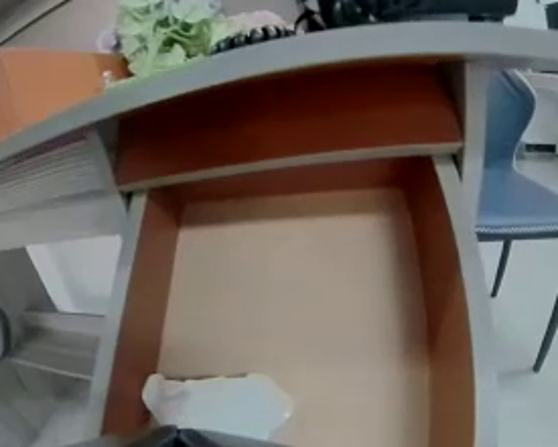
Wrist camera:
depth of the spot at pixel (82, 234) (millimeters) = 208
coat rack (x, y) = Coat rack not found
orange box (x, y) = (5, 98)
farther of the spot at pixel (380, 151) and the spot at pixel (124, 31) = spot at pixel (124, 31)
